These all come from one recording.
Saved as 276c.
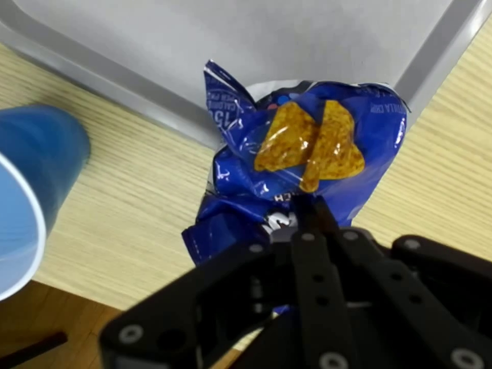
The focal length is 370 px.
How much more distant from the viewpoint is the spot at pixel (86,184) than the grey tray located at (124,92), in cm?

Roughly 4 centimeters farther from the camera.

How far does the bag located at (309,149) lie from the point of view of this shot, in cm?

Roughly 15 centimeters.

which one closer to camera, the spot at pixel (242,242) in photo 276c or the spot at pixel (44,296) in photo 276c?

The closer one is the spot at pixel (242,242) in photo 276c.

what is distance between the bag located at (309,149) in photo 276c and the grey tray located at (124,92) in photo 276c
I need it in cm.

14 centimeters

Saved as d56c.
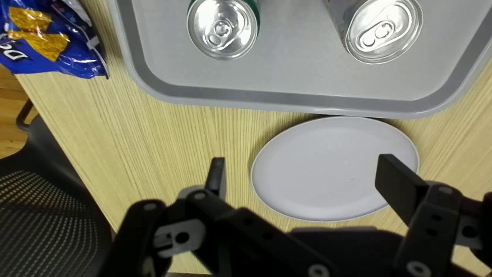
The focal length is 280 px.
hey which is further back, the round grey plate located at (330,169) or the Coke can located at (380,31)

Probably the round grey plate.

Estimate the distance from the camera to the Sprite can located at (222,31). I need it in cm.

Maybe 21 centimeters.

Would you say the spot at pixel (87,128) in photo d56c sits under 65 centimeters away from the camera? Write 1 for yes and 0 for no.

1

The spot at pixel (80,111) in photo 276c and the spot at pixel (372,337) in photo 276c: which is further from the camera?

I think the spot at pixel (80,111) in photo 276c.

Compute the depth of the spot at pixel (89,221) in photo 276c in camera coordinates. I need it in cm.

29 centimeters or so.

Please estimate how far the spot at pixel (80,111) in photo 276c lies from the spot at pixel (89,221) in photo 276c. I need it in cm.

Looks like 9 centimeters.

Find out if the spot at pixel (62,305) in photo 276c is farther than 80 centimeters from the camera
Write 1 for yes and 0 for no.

1

